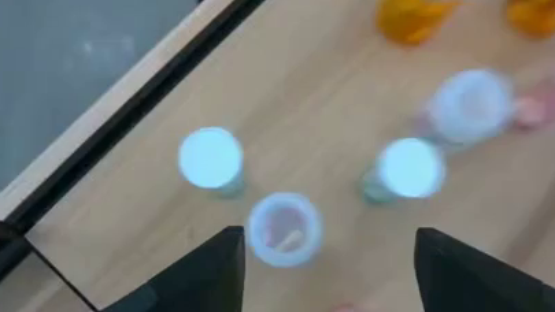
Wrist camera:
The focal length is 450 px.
Operator: Guess how far point (389, 207) is from the lens. A rough figure will do.
Robot: About 25 centimetres.
Operator: Along the viewing direction, how far away is point (126, 219)? A rough figure will do.
Robot: About 24 centimetres.
Operator: Which is nearer in depth, point (36, 107) or point (409, 8)?
Robot: Point (409, 8).
Operator: What distance separates point (118, 103) from the camera? A rough figure will do.
Robot: About 26 centimetres.
Operator: Estimate the camera's range to point (370, 215). A rough figure will do.
Robot: About 25 centimetres.
